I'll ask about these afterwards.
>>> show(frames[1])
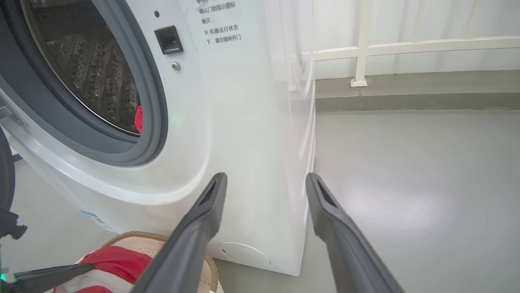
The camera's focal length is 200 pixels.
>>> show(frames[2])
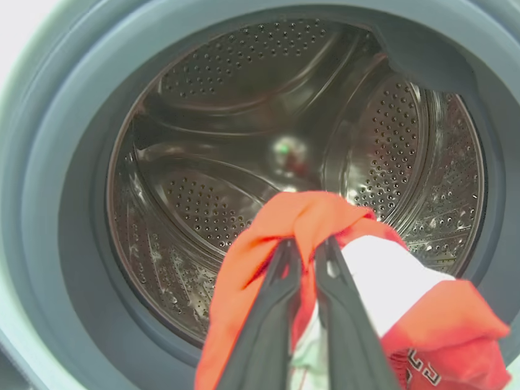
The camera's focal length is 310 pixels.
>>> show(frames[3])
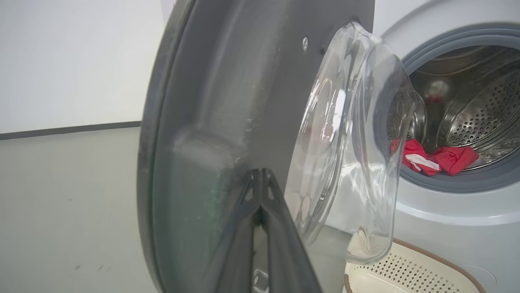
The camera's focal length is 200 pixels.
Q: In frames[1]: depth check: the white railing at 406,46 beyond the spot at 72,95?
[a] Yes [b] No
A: a
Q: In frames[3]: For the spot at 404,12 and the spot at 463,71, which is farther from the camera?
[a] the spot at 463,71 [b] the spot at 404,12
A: a
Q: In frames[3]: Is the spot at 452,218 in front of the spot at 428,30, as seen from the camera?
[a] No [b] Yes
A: a
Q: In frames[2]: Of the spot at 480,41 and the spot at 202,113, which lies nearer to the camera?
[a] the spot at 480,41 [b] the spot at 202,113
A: a
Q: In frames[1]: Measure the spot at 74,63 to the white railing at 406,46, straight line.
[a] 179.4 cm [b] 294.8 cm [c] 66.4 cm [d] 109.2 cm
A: d
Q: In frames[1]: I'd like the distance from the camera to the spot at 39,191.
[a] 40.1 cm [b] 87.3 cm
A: b
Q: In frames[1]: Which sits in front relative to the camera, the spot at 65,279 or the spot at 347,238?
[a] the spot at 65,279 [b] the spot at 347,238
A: b
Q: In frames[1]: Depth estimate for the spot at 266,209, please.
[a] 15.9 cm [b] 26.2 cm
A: b
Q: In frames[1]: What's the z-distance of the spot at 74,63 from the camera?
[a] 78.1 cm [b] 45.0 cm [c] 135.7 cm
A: b
